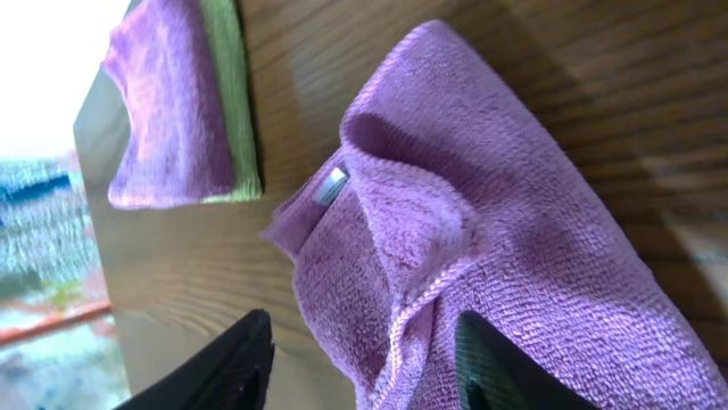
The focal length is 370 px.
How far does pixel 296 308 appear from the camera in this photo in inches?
9.76

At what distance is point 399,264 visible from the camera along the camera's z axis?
139 millimetres

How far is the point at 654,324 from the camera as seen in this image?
9.4cm

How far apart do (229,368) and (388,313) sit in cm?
9.9

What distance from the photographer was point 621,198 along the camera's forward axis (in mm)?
114

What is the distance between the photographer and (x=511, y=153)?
0.108m

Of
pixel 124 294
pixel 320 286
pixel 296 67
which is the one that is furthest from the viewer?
pixel 124 294

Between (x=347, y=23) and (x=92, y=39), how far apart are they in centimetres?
49.0

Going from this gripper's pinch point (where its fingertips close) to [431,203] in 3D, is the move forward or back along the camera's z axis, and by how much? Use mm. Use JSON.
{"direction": "forward", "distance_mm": 24}

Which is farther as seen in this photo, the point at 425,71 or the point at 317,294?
the point at 317,294

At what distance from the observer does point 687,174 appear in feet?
0.336

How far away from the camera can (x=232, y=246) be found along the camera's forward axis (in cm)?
30.0

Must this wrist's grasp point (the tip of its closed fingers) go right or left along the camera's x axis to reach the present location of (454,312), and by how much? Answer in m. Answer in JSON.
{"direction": "right", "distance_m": 0.032}

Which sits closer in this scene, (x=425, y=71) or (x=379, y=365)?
(x=425, y=71)

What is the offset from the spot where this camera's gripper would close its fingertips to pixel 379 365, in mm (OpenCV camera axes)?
(8, 34, 63)

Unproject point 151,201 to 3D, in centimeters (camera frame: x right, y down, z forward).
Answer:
(-15.2, -0.2, 26.8)

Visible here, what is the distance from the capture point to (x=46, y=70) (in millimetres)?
558

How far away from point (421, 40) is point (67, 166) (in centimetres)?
101.7

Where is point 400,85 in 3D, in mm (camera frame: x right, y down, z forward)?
(14, -40, 126)

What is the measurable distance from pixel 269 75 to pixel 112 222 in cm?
48.5

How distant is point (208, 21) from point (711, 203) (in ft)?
0.861

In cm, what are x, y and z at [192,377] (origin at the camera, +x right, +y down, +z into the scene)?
(-2.9, 3.0, 6.4)

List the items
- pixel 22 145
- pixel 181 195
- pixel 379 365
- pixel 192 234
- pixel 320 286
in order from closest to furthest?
pixel 379 365 → pixel 320 286 → pixel 181 195 → pixel 192 234 → pixel 22 145

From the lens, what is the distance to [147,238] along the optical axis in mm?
456

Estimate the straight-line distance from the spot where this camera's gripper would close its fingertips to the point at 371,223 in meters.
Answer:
0.055

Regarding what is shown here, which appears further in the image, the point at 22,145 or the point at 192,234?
the point at 22,145

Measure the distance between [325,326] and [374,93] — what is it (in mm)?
110
